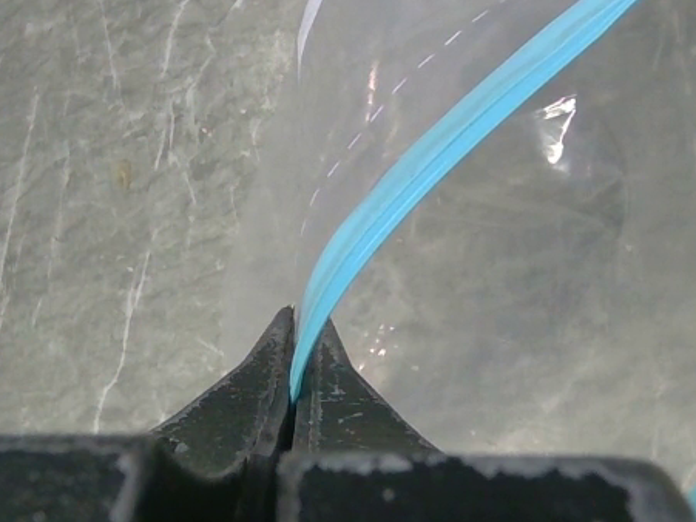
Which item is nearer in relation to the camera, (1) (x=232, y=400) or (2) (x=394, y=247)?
(1) (x=232, y=400)

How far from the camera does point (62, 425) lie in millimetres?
425

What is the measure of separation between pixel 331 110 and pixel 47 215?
201 mm

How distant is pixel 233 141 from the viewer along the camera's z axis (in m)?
0.38

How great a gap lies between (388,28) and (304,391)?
0.29 m

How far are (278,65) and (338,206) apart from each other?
8.8 cm

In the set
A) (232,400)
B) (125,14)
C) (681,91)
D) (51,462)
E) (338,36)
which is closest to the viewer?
(51,462)

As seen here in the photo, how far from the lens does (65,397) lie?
42.4 cm

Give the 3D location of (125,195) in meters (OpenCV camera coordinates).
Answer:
(-0.137, -0.040, 0.406)

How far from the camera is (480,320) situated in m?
0.35

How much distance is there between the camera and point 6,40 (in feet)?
1.40

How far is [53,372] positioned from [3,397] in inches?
1.76

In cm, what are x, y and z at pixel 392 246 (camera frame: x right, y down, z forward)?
(2.4, -0.8, 35.9)

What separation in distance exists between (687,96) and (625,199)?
56 millimetres

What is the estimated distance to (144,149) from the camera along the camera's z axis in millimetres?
401

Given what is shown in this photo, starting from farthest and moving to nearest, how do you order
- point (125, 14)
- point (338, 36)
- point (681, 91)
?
point (125, 14) > point (338, 36) > point (681, 91)

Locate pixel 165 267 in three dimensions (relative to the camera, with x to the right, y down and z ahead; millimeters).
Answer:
(-110, 4, 399)

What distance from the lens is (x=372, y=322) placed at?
36.3cm

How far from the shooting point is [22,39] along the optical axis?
16.71 inches

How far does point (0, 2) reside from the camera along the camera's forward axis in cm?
42.9

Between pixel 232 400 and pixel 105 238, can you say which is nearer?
pixel 232 400

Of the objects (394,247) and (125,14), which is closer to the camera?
(394,247)

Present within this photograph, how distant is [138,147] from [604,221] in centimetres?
26.9
